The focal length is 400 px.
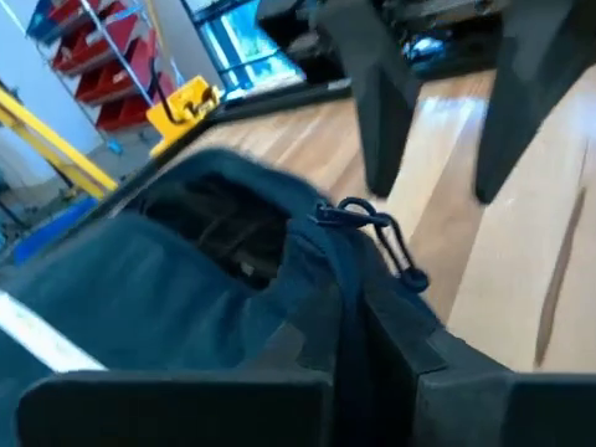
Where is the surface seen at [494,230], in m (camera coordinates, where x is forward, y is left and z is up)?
(0.284, -0.140, -0.005)

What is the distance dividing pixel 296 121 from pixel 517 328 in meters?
0.500

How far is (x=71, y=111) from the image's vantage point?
372.4 centimetres

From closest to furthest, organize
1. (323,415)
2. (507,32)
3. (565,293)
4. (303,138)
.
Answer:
(323,415)
(507,32)
(565,293)
(303,138)

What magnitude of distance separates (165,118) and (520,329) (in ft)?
8.180

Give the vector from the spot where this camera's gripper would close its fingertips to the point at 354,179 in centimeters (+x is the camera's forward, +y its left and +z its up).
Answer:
(31.3, -4.9, 6.6)

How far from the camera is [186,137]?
0.772m

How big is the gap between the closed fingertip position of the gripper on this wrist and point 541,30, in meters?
0.109

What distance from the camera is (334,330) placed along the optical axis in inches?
2.85

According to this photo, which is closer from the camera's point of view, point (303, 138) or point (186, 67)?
point (303, 138)

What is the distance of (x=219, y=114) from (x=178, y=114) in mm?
1746

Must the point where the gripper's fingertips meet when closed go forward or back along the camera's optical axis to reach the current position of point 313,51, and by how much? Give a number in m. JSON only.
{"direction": "forward", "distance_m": 0.084}

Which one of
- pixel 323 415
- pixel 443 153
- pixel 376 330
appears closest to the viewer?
pixel 323 415

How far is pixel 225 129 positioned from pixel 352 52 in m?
0.628

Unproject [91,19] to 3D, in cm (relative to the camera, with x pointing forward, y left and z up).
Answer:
(334.9, 172.8, 170.8)

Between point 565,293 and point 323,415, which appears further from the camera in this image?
point 565,293

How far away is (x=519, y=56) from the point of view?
0.133 m

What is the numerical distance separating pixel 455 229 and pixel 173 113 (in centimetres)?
236.7

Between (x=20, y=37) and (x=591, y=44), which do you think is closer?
(x=591, y=44)

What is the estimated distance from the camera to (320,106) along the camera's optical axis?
0.663 m

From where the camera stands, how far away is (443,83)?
0.538m

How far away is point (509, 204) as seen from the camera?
300mm

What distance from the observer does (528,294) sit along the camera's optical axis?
0.231 meters

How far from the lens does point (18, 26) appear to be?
11.400ft

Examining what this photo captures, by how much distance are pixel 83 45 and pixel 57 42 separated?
0.370m

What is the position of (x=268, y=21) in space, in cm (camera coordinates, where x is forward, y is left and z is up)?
(20.0, 1.5, 10.1)

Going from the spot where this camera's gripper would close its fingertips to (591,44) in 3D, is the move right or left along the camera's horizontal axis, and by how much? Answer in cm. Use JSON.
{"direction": "right", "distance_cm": 9.0}
